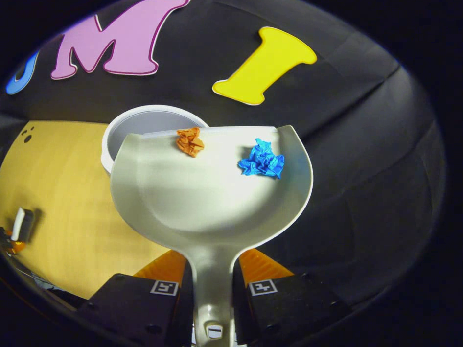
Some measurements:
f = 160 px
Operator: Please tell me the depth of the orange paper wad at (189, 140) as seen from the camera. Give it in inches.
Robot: Approx. 7.0 inches.
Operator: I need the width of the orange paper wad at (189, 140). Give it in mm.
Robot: Approx. 29 millimetres.
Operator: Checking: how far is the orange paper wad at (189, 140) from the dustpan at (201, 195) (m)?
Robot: Approx. 0.073 metres.
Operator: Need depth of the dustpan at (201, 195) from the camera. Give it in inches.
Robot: Approx. 6.5 inches.
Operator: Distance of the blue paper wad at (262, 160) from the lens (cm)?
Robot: Approx. 16.7 centimetres.
